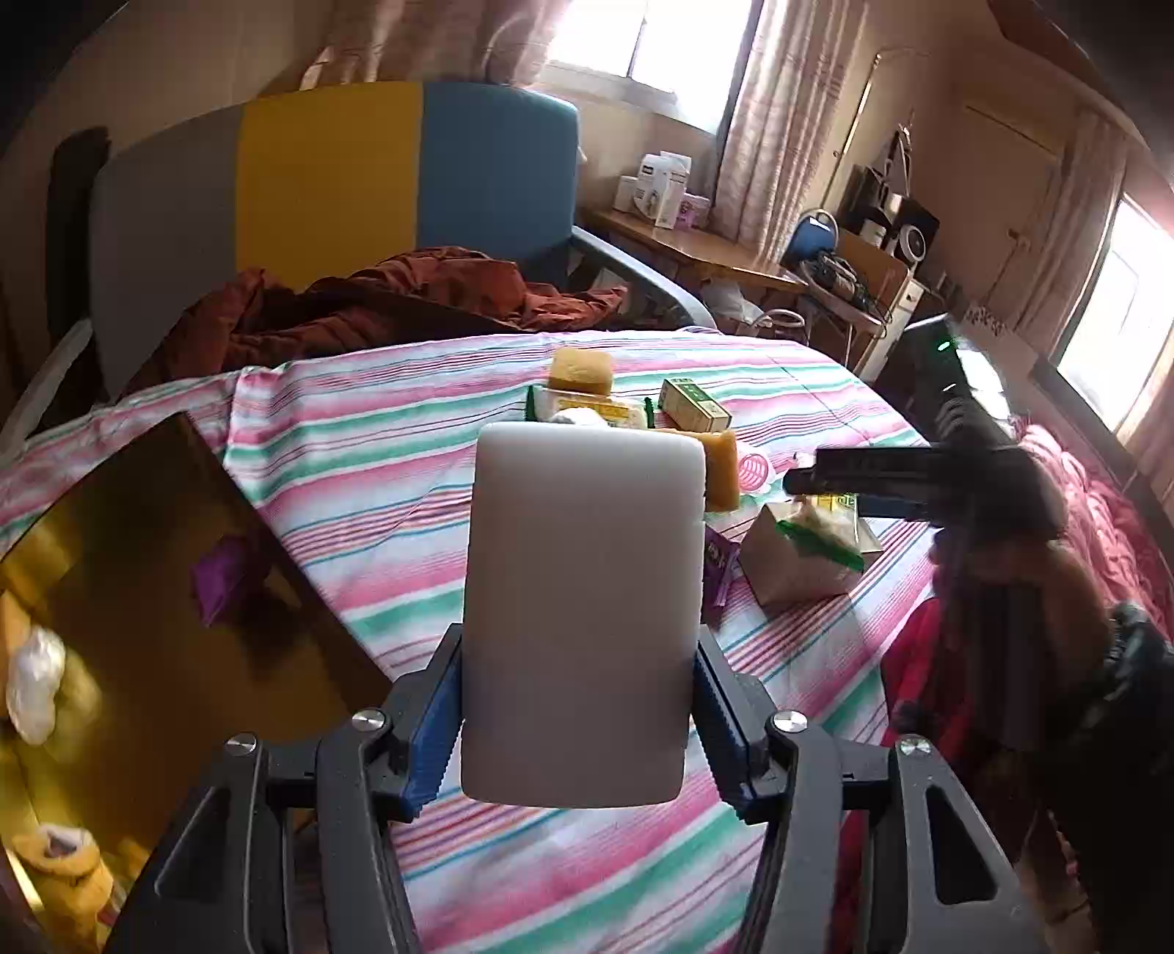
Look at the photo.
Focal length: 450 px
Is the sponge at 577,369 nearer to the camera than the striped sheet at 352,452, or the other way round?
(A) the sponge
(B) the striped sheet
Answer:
B
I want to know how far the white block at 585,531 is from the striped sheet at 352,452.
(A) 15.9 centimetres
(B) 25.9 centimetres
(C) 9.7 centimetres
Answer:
B
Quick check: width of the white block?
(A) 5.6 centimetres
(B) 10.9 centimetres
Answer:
A
